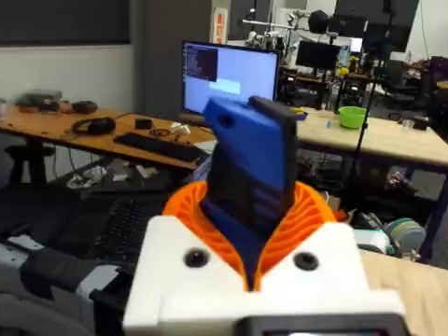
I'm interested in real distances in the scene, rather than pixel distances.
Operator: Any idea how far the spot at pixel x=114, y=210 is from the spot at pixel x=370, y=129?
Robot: About 2.14 metres
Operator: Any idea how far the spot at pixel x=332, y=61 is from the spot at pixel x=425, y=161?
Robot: About 3.20 metres
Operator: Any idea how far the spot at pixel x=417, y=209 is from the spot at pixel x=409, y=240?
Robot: About 1.18 metres
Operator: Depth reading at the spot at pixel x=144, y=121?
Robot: About 1.93 metres
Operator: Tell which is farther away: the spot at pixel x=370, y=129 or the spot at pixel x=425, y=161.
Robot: The spot at pixel x=370, y=129
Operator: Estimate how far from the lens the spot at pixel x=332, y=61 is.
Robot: About 4.83 metres
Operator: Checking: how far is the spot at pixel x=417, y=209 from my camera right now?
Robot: About 2.08 metres
